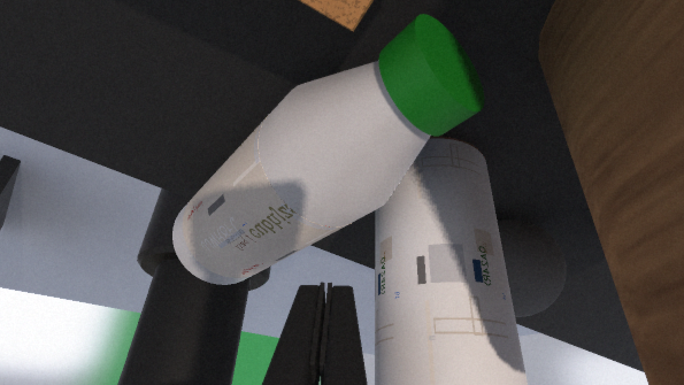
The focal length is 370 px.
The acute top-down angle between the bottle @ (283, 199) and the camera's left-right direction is 51°.
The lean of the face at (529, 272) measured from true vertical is 27°.
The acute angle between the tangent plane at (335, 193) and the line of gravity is 65°.
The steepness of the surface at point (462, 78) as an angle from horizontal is 90°.
